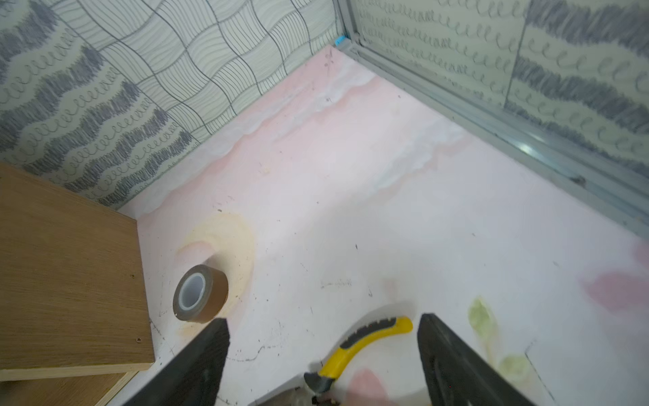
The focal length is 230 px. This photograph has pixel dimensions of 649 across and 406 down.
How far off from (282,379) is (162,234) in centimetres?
30.0

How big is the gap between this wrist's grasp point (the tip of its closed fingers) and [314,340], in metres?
0.13

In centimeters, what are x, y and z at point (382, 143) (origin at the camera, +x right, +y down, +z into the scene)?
(7.7, -6.5, 28.6)

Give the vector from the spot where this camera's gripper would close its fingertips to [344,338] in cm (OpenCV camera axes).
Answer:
(2.0, 6.4, 10.4)

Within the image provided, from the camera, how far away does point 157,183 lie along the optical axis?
456mm

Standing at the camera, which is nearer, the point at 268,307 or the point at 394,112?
the point at 268,307

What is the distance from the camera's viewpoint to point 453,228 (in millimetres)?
207

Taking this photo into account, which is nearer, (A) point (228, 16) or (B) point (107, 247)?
(B) point (107, 247)

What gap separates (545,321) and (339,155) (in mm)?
238

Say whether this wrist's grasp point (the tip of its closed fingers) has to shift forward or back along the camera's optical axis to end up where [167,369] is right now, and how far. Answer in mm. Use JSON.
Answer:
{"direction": "back", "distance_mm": 29}

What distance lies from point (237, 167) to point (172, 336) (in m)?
0.23

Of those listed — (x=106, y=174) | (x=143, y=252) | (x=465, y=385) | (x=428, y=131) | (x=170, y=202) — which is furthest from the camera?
(x=106, y=174)

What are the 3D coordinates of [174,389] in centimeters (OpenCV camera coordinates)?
(-4.1, 5.0, 6.3)

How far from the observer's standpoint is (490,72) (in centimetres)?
27.5

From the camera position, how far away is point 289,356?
0.21m

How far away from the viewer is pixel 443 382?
0.08 metres

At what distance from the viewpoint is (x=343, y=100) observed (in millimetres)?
354

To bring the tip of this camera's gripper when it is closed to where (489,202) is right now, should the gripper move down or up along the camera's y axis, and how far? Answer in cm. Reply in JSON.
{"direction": "up", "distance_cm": 4.7}

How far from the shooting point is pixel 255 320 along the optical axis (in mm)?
240

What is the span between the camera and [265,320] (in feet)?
0.78

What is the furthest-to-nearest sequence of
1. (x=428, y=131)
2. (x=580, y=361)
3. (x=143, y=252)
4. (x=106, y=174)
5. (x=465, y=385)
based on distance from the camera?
(x=106, y=174)
(x=143, y=252)
(x=428, y=131)
(x=580, y=361)
(x=465, y=385)

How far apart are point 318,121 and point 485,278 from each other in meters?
0.28

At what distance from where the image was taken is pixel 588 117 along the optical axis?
214 millimetres

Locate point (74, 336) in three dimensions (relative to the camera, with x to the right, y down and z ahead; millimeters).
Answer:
(-236, 123, 216)

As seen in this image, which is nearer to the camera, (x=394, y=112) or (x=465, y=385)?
(x=465, y=385)

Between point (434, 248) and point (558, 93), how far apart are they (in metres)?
0.19

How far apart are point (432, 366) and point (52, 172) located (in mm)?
637
